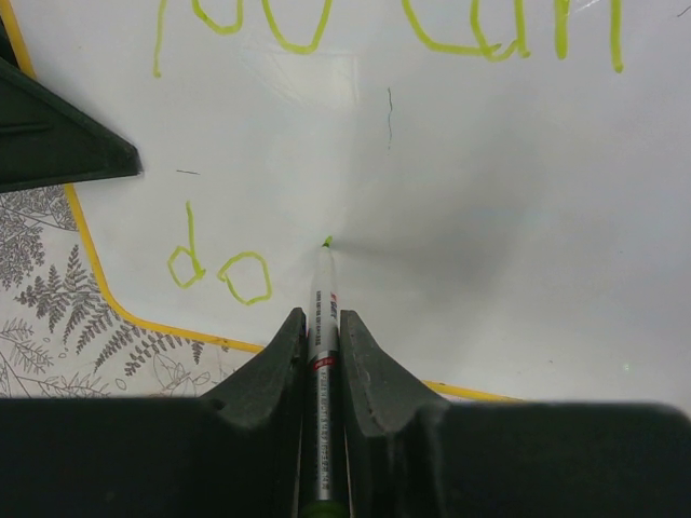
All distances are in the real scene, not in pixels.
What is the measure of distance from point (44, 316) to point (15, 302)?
2.5cm

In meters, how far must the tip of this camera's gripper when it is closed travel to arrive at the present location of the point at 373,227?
0.067

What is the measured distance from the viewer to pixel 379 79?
0.546 feet

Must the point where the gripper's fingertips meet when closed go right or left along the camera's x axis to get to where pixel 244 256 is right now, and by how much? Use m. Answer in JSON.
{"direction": "left", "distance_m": 0.043}

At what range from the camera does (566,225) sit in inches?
7.44

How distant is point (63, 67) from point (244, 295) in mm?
128

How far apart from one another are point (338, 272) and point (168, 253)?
87 mm

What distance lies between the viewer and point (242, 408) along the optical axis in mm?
71

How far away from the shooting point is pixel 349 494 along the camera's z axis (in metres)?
0.085

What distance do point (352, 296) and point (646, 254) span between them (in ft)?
0.410

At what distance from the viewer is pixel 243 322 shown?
0.819 feet

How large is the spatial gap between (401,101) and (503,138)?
1.56 inches

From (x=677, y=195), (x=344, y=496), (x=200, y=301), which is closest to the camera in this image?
(x=344, y=496)

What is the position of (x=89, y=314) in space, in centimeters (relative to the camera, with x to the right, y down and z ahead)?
(-16.8, 3.6, 29.7)

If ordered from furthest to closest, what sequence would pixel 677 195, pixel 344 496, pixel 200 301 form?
pixel 200 301 > pixel 677 195 > pixel 344 496

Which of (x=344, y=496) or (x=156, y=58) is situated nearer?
(x=344, y=496)

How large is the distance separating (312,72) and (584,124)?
97mm

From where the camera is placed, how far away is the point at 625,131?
16.4 centimetres

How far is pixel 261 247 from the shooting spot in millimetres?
219

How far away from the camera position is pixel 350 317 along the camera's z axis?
135 millimetres

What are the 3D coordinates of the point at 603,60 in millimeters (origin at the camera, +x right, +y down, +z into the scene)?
(82, -63, 152)

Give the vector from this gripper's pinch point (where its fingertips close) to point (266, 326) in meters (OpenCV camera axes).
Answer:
(-0.036, 0.016, 0.100)

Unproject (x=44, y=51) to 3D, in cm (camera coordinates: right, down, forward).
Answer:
(-12.3, -8.5, 18.5)

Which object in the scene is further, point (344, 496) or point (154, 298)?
point (154, 298)

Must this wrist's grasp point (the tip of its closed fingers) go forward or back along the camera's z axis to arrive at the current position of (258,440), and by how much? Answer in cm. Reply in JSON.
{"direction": "back", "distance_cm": 10.2}

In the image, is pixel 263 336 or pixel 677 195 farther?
pixel 263 336

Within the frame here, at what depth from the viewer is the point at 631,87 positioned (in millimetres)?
155
